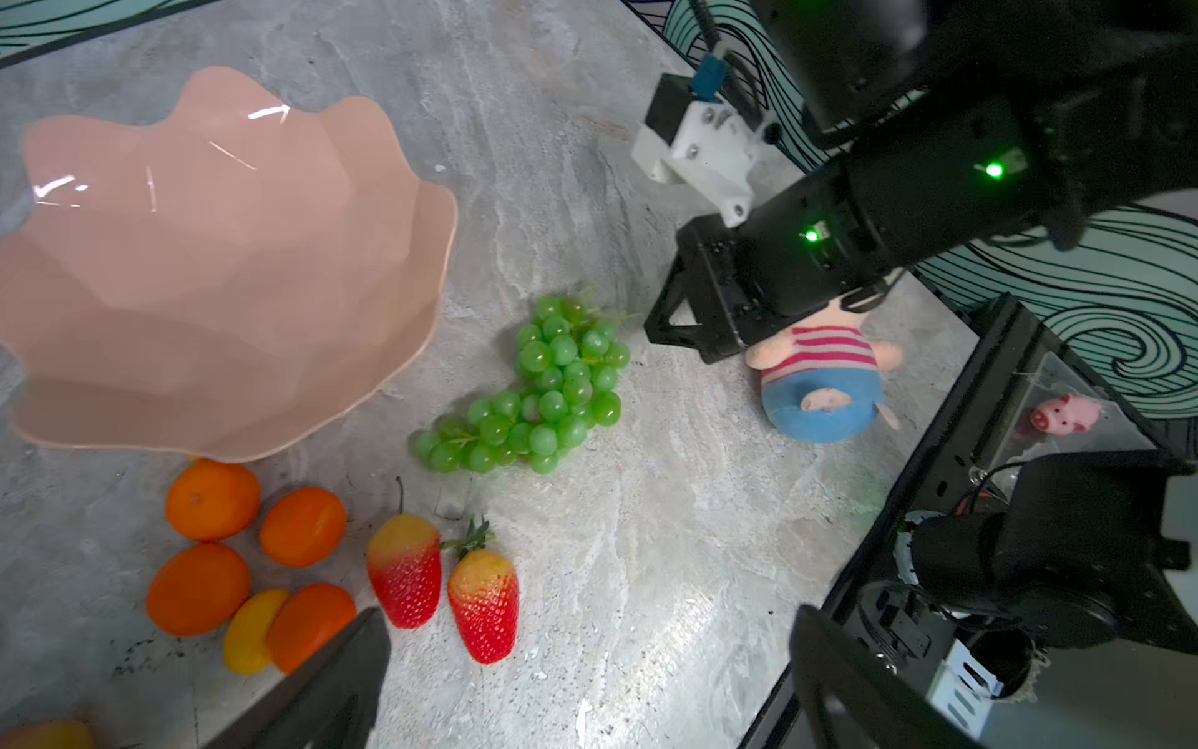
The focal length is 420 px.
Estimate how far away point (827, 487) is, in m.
0.339
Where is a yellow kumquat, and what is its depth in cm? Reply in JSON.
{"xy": [250, 629], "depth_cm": 22.4}
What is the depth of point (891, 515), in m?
0.340
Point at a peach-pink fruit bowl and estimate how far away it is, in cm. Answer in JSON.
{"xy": [214, 259], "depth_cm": 29.5}
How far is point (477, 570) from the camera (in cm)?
24.5
